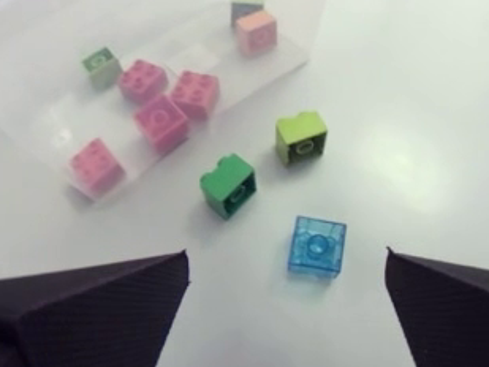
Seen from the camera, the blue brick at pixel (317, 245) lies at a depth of 21.5 cm.
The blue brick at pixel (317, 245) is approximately 3.3 cm in width.
